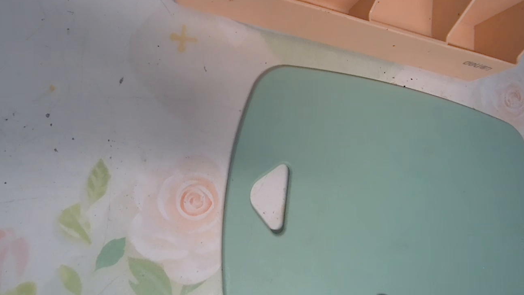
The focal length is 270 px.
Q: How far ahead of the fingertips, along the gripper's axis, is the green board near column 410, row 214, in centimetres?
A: 14.8 cm.
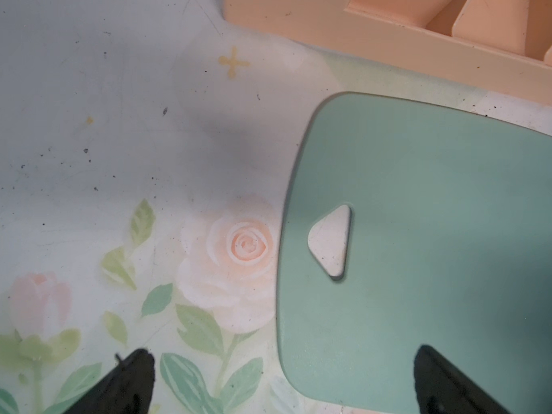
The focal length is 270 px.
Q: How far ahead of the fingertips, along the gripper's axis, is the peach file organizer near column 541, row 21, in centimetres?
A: 18.5 cm.
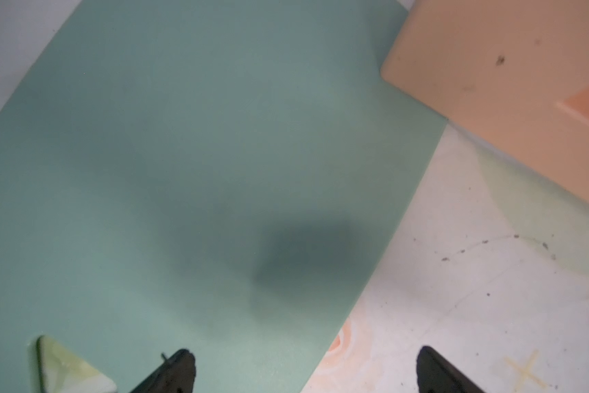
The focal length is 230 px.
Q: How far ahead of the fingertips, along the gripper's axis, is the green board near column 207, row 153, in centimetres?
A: 8.4 cm.
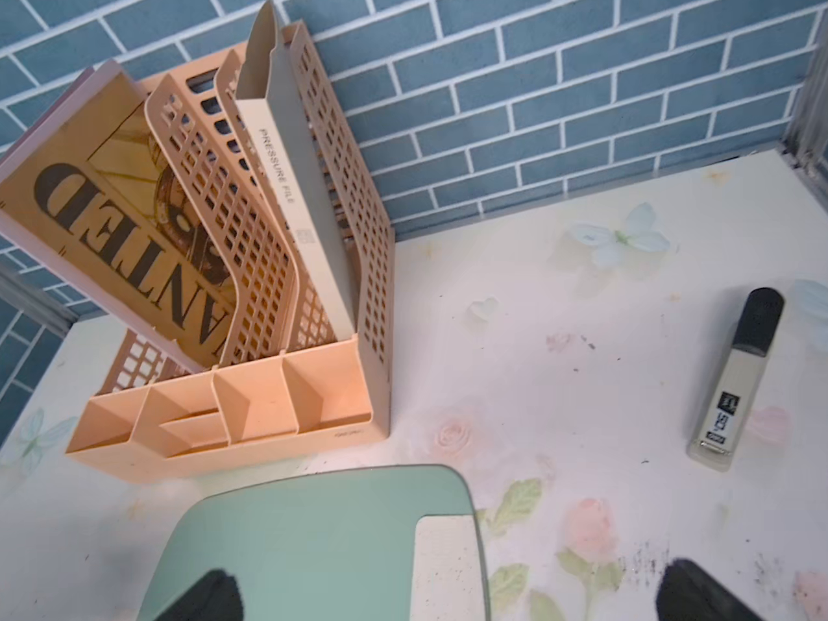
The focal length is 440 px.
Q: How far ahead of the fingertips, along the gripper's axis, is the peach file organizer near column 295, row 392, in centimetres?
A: 31.9 cm.
